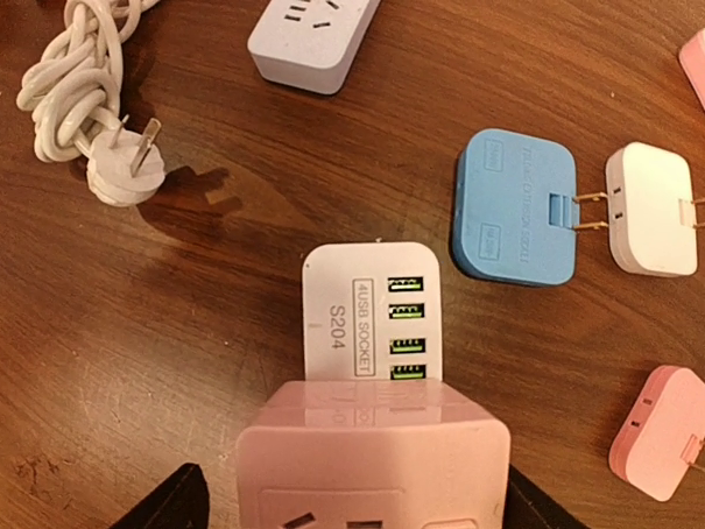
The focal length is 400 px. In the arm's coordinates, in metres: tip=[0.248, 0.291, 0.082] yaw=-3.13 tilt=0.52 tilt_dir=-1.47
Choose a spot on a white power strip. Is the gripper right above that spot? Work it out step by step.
White power strip: at (372, 294)
Where the gripper would land: (344, 488)
Error right in the image: about 0.009 m
Error up in the image: about 0.053 m
Image right, in the arm's axes = (cos(yaw), sin(yaw)) = (cos(-3.13), sin(-3.13)) = (-1.000, -0.012)
Image up, in the arm's axes = (-sin(yaw), cos(yaw)) = (0.012, -1.000)
Move = error right * image right + error up * image up = 0.009 * (-1.000, -0.012) + 0.053 * (0.012, -1.000) = (-0.008, -0.053) m
Target = tip + move = (0.248, 0.291) + (-0.008, -0.053) = (0.240, 0.238) m
Distance to move = sqrt((-0.008)^2 + (-0.053)^2) = 0.054 m
Lined up (within 0.02 m)? 0.054 >= 0.02, so no
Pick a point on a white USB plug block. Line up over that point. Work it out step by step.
White USB plug block: at (654, 226)
Where the gripper would land: (344, 488)
Error right in the image: about 0.149 m
Error up in the image: about 0.081 m
Image right, in the arm's axes = (cos(yaw), sin(yaw)) = (cos(-3.13), sin(-3.13)) = (-1.000, -0.012)
Image up, in the arm's axes = (-sin(yaw), cos(yaw)) = (0.012, -1.000)
Move = error right * image right + error up * image up = 0.149 * (-1.000, -0.012) + 0.081 * (0.012, -1.000) = (-0.148, -0.083) m
Target = tip + move = (0.248, 0.291) + (-0.148, -0.083) = (0.100, 0.208) m
Distance to move = sqrt((-0.148)^2 + (-0.083)^2) = 0.170 m
Already lined up (within 0.02 m)? 0.170 >= 0.02, so no
